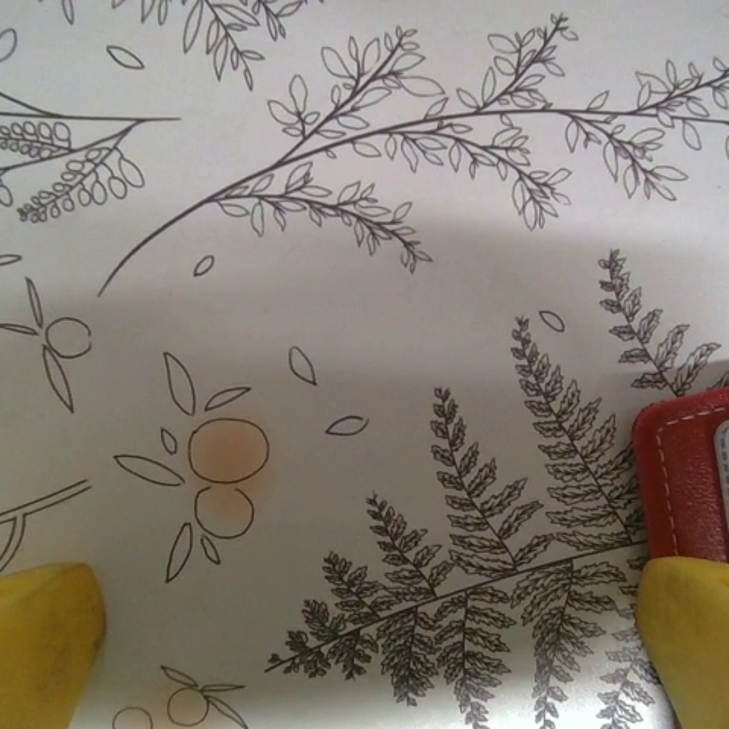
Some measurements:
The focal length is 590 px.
From the end effector fingertips to the red card holder @ x=675, y=429 it is 0.053 metres.
